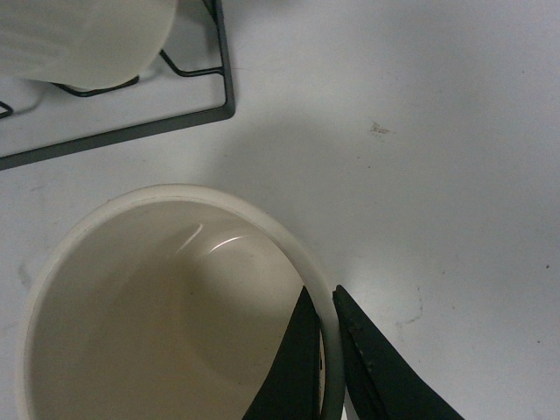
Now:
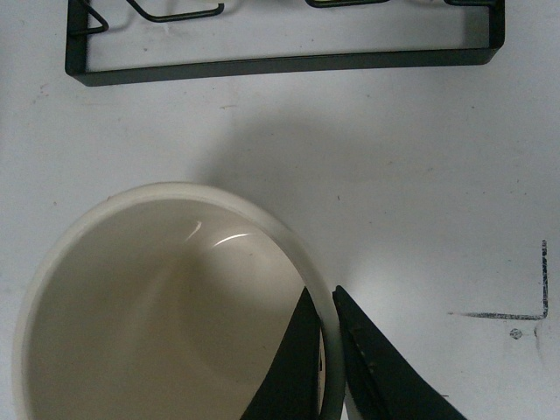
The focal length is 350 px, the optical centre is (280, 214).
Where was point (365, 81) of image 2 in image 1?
[147, 150]
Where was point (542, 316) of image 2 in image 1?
hidden
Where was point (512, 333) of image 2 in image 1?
hidden
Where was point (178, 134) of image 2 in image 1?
[7, 217]
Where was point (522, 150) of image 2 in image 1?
[272, 187]
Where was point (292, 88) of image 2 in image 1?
[93, 165]
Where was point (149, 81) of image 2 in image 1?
out of view
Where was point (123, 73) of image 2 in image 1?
out of view
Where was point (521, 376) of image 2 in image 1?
hidden
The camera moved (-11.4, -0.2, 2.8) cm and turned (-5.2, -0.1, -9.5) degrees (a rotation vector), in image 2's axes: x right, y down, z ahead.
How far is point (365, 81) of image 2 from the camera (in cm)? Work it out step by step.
Same point in image 1: (147, 150)
Lens distortion: small
Without the rotation = (147, 150) rotated by (5.2, 0.1, 9.5) degrees = (160, 95)
Shift in x = 160 − 365 = -205 px
Pixels from centre = 160 − 280 = -120 px
Depth = (focal length × move right − pixels from centre × move ahead) ÷ shift = (350 × (-11.4) − (-120) × 2.8) ÷ (-205) = (-3990 − (-336)) ÷ (-205) = -3654 ÷ (-205) = 17.8 cm
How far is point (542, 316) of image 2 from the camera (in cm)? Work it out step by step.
Same point in image 1: hidden, so can't triangulate
Depth by eye ≈ 15.5 cm
